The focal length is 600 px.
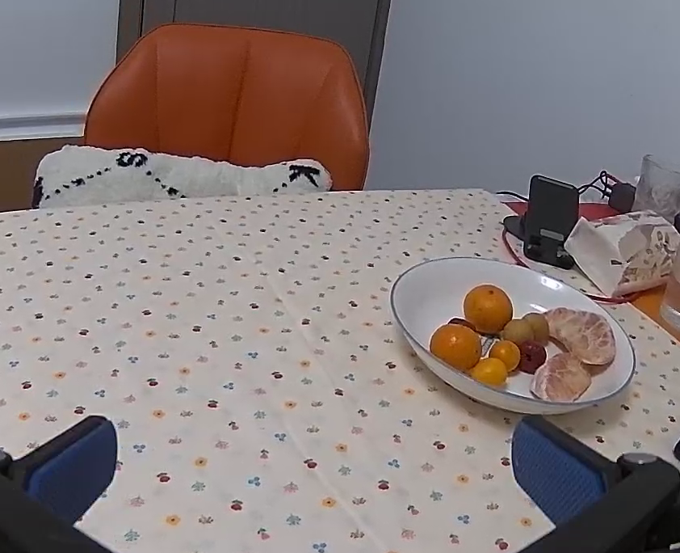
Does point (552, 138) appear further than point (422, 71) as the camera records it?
No

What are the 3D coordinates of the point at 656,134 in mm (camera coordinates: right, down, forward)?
(646, -287, 1077)

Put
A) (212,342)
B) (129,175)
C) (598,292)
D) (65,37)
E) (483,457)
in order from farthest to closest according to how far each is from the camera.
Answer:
(65,37) > (129,175) > (598,292) > (212,342) > (483,457)

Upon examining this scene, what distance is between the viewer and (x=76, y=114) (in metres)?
1.70

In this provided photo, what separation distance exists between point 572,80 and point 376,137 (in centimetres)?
92.2

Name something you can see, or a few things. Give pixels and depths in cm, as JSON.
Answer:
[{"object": "white cushion", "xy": [178, 175], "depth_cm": 91.3}, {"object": "table", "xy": [178, 305], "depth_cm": 48.9}, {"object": "orange chair", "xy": [231, 99], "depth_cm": 100.5}]

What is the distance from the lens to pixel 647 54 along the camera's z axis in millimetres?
1066

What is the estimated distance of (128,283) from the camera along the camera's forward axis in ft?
1.66

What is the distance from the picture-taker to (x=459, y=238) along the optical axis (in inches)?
27.55

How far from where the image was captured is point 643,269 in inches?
24.08

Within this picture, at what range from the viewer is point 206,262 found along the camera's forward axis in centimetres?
56.0

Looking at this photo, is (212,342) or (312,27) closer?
(212,342)

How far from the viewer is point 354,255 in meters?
0.62

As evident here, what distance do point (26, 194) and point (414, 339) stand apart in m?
1.57

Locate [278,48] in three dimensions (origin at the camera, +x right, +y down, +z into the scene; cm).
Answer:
(-10.6, -39.7, 99.5)

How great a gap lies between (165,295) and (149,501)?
223 mm

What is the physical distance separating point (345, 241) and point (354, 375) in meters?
0.23

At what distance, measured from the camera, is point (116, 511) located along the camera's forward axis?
0.30m
